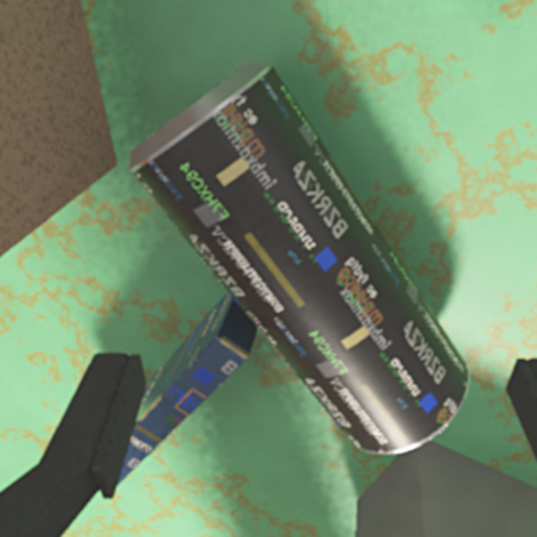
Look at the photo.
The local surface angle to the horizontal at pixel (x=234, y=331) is 90°.
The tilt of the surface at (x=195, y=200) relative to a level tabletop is 10°.
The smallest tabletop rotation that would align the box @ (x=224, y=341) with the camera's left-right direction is 54°.
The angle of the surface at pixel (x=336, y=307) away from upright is 68°.
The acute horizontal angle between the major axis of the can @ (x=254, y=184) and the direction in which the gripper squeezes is 55°.
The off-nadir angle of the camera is 33°.
